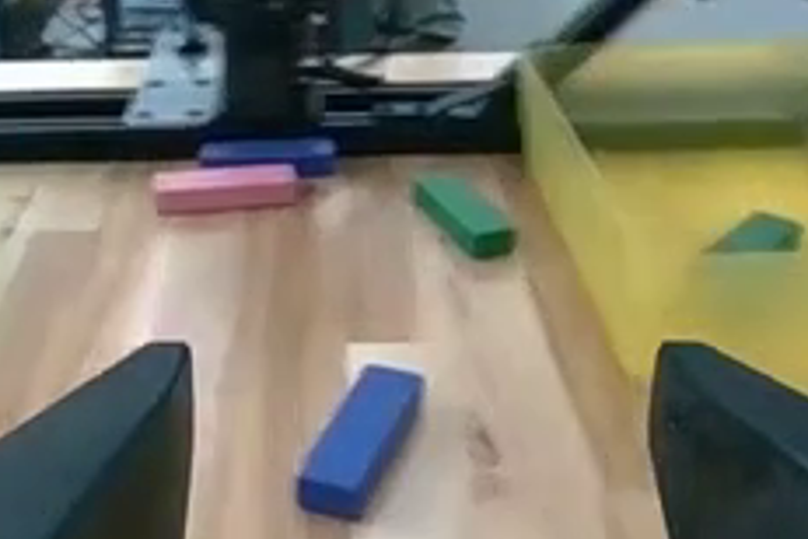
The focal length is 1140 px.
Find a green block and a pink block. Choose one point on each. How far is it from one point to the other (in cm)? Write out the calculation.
Green block: at (459, 211), depth ≈ 58.8 cm
Pink block: at (236, 187), depth ≈ 61.9 cm
Gap across the image ≈ 11.9 cm
Depth gap = 61.9 − 58.8 = 3.1 cm
Straight-line distance = √(gap across the image² + depth gap²) = √(11.9² + 3.1²) = 12.3 cm
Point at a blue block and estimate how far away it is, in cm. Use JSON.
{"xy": [376, 418], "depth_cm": 42.8}
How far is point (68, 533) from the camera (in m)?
0.07
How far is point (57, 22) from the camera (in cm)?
221.4
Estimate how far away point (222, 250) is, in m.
0.58
